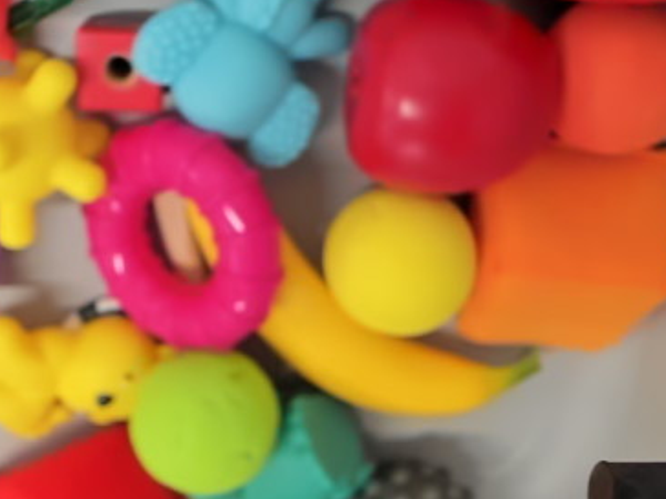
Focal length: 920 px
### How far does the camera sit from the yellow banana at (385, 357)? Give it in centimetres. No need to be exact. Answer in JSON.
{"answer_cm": 40}

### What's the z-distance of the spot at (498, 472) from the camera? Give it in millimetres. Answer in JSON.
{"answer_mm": 462}

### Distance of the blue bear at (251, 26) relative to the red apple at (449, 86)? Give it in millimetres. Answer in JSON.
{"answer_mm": 76}

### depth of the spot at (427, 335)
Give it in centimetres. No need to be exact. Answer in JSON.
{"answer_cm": 42}

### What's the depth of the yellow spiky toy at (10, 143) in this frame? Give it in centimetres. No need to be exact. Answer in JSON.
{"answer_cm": 33}

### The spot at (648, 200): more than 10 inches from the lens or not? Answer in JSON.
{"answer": true}

